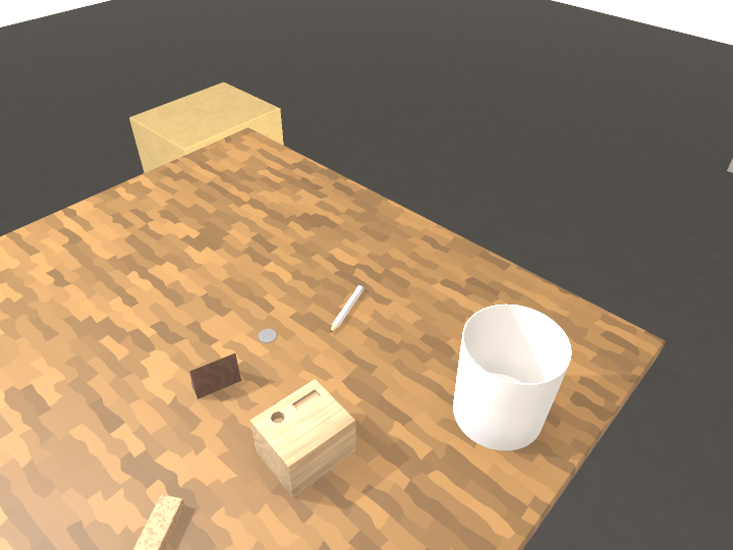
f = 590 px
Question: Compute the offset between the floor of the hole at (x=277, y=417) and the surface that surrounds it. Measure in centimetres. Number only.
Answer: 1.2

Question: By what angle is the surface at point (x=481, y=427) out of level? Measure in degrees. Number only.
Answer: 88

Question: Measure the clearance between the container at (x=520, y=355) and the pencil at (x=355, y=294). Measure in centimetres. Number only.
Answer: 18.2

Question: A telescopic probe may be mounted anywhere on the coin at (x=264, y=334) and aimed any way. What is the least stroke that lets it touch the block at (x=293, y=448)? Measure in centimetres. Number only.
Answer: 12.8

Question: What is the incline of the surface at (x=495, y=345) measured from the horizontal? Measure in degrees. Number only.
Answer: 88

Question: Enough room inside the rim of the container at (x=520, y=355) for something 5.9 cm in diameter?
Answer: Yes.

